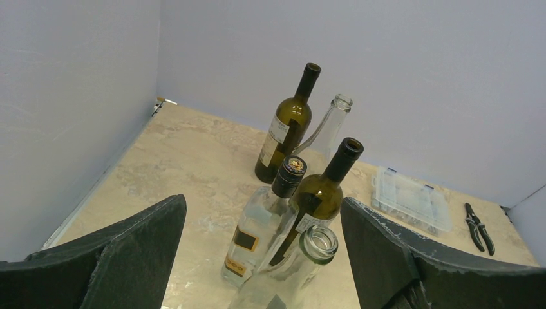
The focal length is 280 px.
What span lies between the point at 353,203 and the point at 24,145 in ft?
1.481

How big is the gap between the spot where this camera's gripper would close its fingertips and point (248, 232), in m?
0.234

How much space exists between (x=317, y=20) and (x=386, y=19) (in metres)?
0.151

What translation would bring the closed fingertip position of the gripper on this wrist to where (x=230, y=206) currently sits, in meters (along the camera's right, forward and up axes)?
(-0.089, 0.440, -0.082)

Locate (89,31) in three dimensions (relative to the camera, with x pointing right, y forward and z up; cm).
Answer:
(-29.4, 43.1, 19.5)

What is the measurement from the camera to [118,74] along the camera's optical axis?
1.812 ft

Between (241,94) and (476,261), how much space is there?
0.727 m

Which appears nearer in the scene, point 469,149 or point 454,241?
point 454,241

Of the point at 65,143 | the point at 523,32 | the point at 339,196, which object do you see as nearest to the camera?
the point at 339,196

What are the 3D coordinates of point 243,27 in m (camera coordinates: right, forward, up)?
(-0.076, 0.646, 0.300)

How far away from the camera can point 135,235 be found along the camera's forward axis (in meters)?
0.095

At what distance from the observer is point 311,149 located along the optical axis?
48.3 centimetres

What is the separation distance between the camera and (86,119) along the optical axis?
0.490 meters

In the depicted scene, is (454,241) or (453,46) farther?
(454,241)

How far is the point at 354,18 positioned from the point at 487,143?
0.529m

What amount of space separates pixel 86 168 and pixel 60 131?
11.9 cm

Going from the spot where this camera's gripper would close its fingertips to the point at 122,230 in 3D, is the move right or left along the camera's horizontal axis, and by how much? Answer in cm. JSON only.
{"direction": "left", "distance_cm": 4.5}

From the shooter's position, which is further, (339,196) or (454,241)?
(454,241)

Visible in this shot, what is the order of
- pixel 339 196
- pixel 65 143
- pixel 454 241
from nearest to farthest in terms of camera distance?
1. pixel 339 196
2. pixel 65 143
3. pixel 454 241

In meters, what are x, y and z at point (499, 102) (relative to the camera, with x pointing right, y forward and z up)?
(0.570, 0.701, 0.135)

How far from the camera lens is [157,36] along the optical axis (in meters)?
0.669

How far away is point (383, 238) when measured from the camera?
0.296 ft

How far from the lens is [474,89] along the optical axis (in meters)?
0.685

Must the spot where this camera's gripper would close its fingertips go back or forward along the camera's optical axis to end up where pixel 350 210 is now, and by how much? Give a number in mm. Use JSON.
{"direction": "back", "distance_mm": 20}

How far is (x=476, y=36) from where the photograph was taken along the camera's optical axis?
610mm

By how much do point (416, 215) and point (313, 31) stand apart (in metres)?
0.518

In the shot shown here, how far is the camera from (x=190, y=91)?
761 mm
